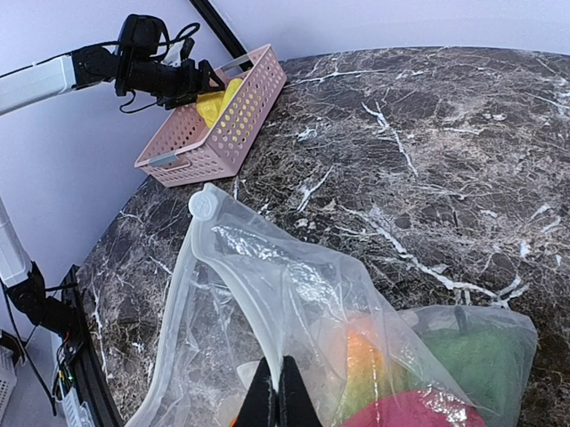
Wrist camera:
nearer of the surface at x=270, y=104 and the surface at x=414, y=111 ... The surface at x=414, y=111
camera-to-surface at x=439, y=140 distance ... 11.5 inches
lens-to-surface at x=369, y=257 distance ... 10.4 inches
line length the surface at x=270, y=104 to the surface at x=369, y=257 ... 14.4 inches
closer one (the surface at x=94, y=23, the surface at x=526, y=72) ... The surface at x=526, y=72
